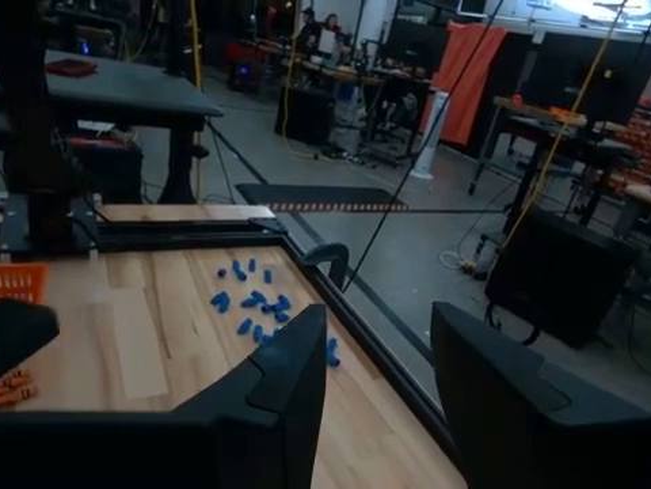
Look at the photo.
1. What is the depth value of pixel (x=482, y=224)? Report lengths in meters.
About 3.724 meters.
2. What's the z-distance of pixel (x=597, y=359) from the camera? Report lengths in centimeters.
About 218.8 centimeters.
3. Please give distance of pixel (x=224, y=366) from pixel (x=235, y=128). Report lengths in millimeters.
They're about 4667 millimeters apart.
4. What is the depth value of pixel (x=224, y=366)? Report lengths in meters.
Roughly 0.517 meters from the viewpoint.
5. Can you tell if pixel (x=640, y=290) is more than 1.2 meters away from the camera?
yes
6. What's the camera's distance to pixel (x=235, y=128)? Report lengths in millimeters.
Pixel (x=235, y=128) sits about 4877 millimeters away.
